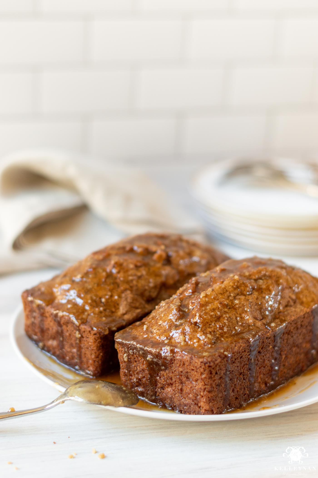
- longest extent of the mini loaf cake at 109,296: 130 mm
